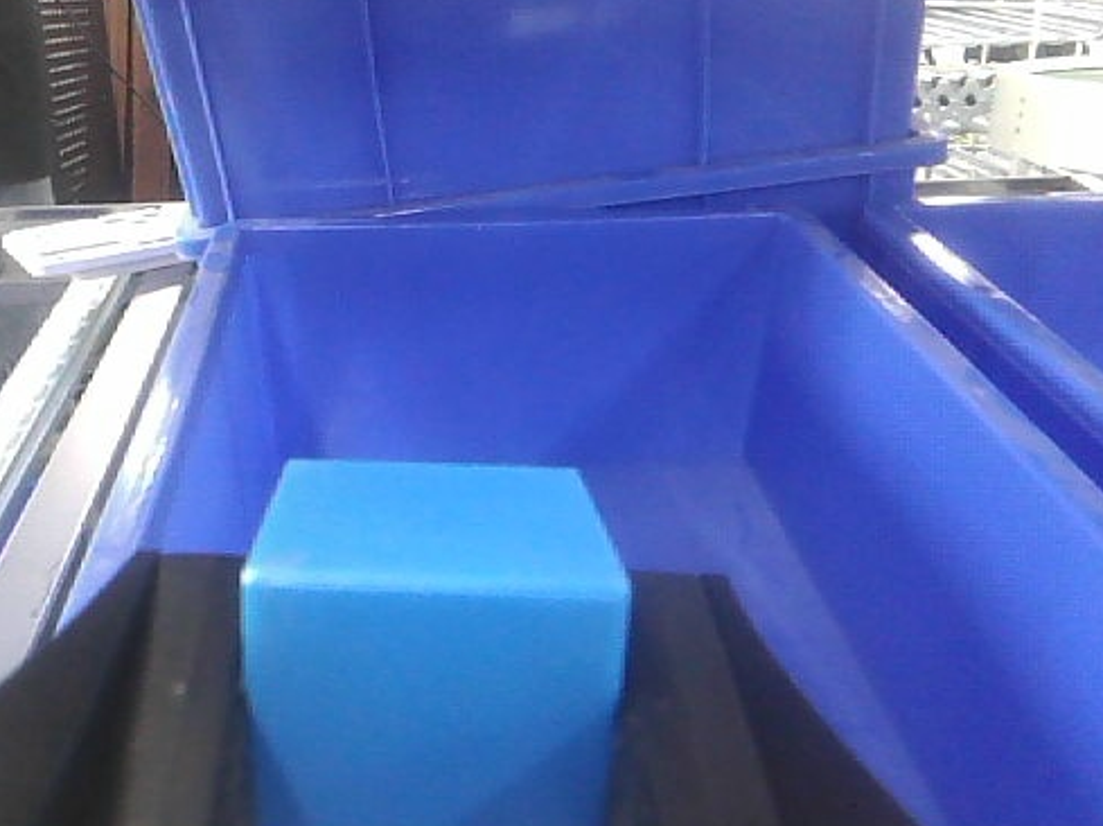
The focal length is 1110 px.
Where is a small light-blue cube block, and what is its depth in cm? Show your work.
Pixel: (436, 660)
Edges: (245, 681), (619, 695)
Size in the image = sqrt((619 - 245)**2 + (695 - 681)**2) = 374 px
Actual size ~ 3.3 cm
Depth = focal length * actual size / size in the image = 1110 * 3.3 / 374 = 9.8 cm
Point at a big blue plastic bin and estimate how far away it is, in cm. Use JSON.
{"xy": [831, 499], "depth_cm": 58.7}
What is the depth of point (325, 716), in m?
0.101
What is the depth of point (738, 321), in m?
0.679
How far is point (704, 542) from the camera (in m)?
0.647
